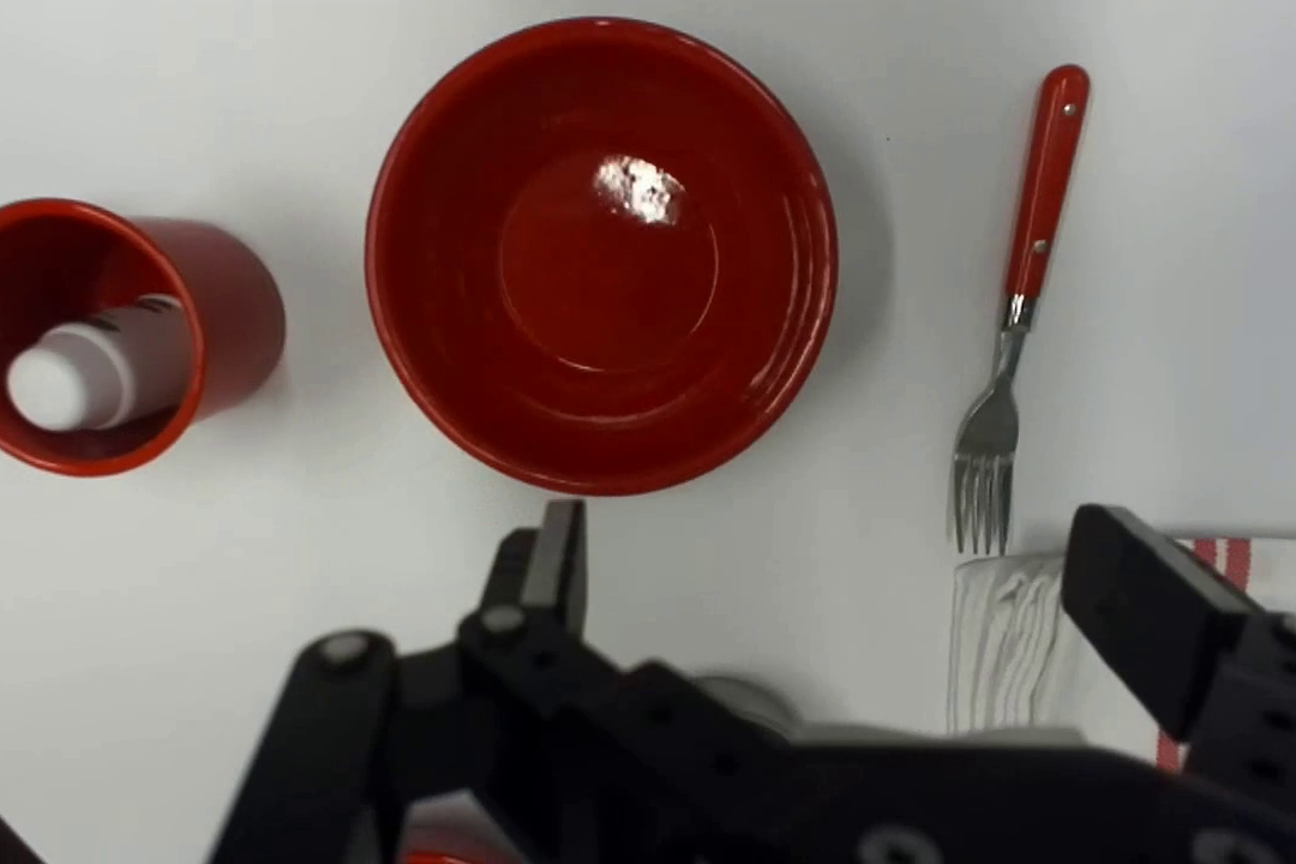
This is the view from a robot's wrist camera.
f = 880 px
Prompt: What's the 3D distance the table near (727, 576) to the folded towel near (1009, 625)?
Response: 12.4 centimetres

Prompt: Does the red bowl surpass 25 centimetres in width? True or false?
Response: False

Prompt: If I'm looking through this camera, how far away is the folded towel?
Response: 38.3 centimetres

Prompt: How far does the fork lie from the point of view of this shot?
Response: 35.4 centimetres

